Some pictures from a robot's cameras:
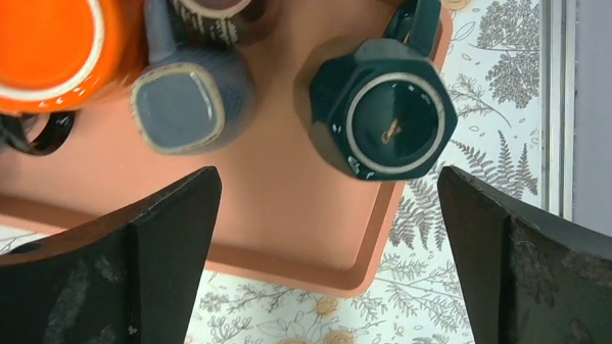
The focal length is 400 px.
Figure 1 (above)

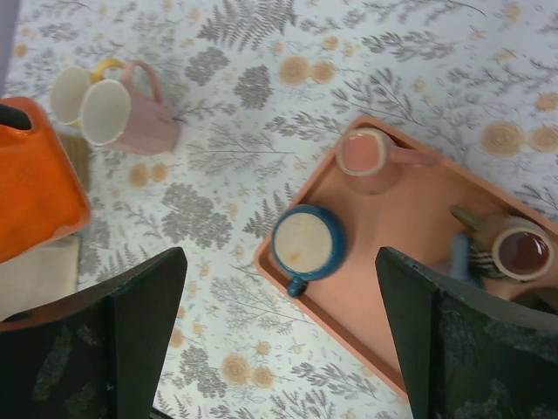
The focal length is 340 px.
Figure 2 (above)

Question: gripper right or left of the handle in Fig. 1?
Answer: Left

